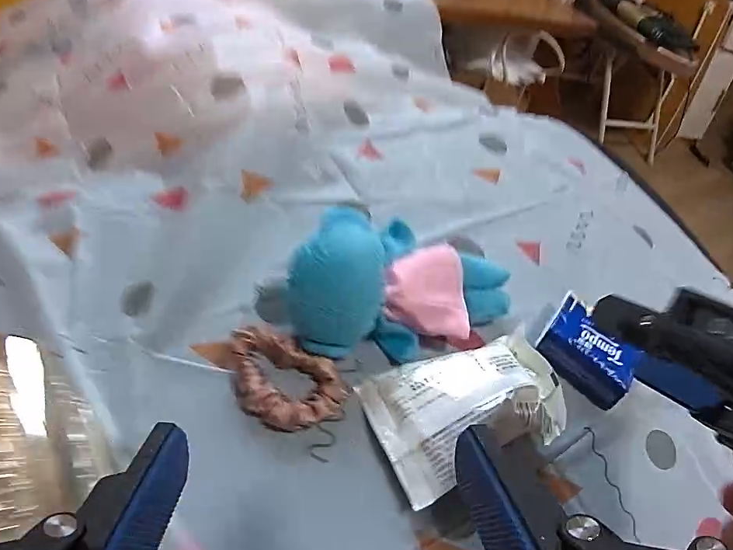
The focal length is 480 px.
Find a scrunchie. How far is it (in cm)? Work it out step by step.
Position in the image: (257, 395)
Endpoints: (233, 356), (339, 416)
Span in pixels = sqrt((339 - 233)^2 + (416 - 356)^2) = 122 px
Physical span: about 7.1 cm
Distance = focal length * physical span / span in pixels = 480 * 7.1 / 122 = 27.9 cm
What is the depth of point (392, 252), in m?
0.295
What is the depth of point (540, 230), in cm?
39.0
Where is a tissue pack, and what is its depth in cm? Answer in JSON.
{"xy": [589, 360], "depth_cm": 28.2}
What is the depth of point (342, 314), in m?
0.270
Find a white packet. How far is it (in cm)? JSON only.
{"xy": [417, 405], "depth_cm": 26.1}
